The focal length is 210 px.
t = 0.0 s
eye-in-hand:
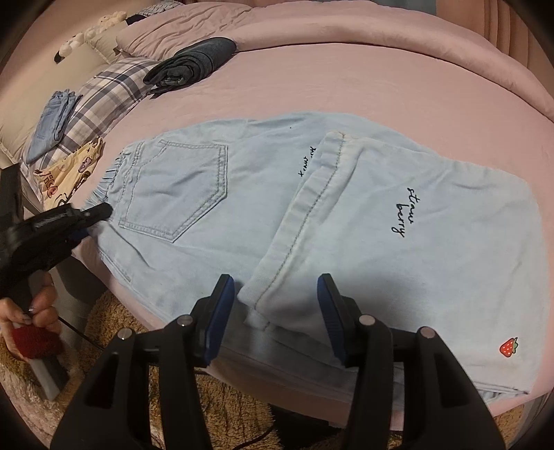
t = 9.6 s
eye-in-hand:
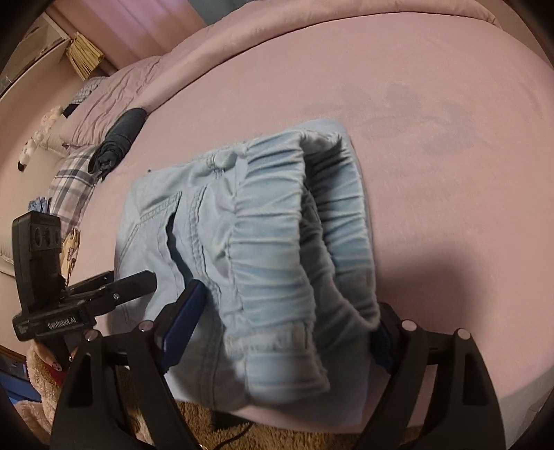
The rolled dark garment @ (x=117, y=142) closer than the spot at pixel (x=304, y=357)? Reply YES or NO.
NO
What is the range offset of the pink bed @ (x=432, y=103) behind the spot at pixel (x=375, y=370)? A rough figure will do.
About 4 cm.
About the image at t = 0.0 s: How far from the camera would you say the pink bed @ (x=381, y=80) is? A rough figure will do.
Roughly 24 cm from the viewpoint.
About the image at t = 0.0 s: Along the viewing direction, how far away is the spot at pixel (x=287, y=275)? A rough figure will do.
Somewhere near 12 cm.
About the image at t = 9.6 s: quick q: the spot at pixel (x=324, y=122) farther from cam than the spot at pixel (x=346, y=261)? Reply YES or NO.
YES
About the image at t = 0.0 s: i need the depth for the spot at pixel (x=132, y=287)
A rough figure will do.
About 14 cm.
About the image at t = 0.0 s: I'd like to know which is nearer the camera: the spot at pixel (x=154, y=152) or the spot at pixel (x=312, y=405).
the spot at pixel (x=312, y=405)
